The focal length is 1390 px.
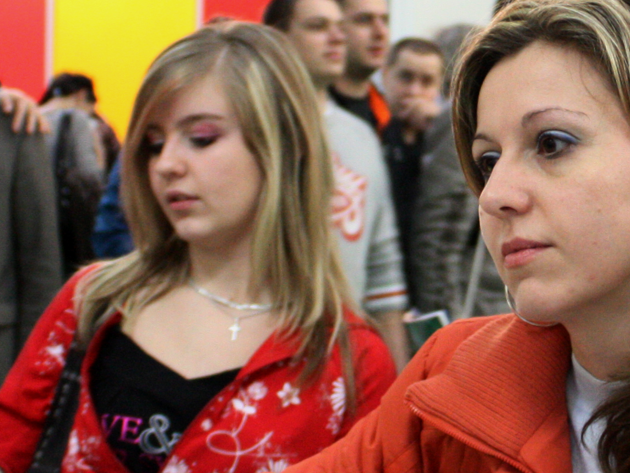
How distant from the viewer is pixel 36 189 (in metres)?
4.14

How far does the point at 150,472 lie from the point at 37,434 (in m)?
0.28

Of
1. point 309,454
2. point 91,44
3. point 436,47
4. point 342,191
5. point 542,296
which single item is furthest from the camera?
point 91,44

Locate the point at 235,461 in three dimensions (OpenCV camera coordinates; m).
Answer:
(-0.12, 0.35, 2.13)

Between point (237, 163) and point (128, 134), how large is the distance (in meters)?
0.24

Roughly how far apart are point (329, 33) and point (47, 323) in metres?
2.01

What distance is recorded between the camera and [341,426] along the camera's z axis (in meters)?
2.20

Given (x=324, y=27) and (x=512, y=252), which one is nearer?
(x=512, y=252)

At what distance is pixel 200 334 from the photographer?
232 cm

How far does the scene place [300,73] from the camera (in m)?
2.47

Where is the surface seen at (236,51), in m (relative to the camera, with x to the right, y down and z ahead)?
(-0.14, -0.32, 2.42)

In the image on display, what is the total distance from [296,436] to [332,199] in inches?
22.9

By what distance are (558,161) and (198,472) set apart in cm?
86

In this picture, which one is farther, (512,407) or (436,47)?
(436,47)

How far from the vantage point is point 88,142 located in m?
4.49

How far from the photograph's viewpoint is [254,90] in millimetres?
2385

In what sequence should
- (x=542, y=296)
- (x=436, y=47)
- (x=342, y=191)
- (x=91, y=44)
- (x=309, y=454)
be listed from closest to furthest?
(x=542, y=296) < (x=309, y=454) < (x=342, y=191) < (x=436, y=47) < (x=91, y=44)

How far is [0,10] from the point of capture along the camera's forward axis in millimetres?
11325

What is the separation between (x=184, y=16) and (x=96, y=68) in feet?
2.73

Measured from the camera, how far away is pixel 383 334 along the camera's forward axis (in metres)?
3.28

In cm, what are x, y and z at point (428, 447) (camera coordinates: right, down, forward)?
(14, 25, 167)

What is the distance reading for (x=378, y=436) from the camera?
1.73 m

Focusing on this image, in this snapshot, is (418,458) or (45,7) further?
(45,7)
